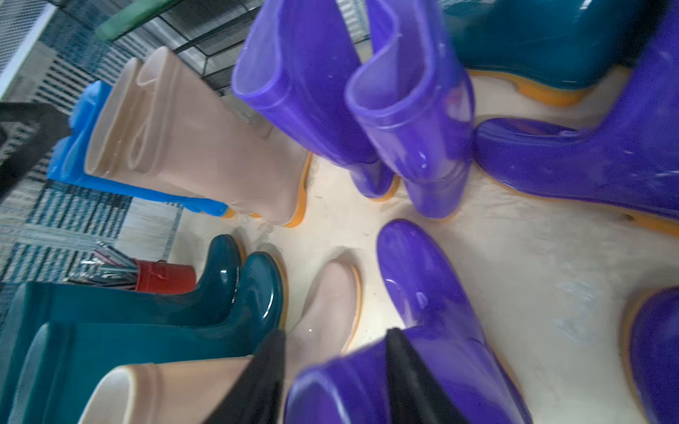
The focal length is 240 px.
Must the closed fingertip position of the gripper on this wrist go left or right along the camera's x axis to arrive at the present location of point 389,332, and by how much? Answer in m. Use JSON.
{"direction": "right", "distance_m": 0.020}

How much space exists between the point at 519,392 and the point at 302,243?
343 millimetres

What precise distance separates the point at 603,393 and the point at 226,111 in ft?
1.685

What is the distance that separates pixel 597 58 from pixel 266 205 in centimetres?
43.8

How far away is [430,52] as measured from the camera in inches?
4.21

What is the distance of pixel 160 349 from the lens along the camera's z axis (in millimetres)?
264

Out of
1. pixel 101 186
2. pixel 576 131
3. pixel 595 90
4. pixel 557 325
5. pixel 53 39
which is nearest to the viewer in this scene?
pixel 576 131

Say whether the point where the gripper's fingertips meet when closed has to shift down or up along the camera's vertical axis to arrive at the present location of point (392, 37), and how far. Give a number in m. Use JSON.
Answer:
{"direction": "up", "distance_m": 0.136}

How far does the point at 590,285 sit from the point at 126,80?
606mm

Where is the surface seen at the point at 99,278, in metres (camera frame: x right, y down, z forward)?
(-0.452, 0.123, 0.456)

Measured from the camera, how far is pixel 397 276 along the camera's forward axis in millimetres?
301

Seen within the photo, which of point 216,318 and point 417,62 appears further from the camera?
point 216,318

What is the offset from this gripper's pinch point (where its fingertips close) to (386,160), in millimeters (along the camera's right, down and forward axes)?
(33, -81, 64)

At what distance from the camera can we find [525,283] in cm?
28.0

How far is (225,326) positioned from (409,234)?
0.287m

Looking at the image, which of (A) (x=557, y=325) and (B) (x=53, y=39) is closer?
(A) (x=557, y=325)

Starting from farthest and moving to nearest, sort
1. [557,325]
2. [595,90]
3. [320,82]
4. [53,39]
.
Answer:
[53,39] → [595,90] → [557,325] → [320,82]

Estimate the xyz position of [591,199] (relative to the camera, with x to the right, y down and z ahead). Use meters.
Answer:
(0.271, -0.010, 0.252)

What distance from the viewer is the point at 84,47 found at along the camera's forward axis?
0.522 metres

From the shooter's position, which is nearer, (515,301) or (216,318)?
(515,301)

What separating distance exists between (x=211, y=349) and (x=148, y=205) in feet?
1.642

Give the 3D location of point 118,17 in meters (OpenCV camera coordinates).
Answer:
(-0.374, -0.309, 0.410)

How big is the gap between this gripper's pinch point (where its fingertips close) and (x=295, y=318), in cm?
34.1

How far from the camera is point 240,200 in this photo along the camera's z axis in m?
0.346

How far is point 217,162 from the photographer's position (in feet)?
0.997

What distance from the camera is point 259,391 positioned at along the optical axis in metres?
0.065

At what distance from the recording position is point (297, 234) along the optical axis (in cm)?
45.5
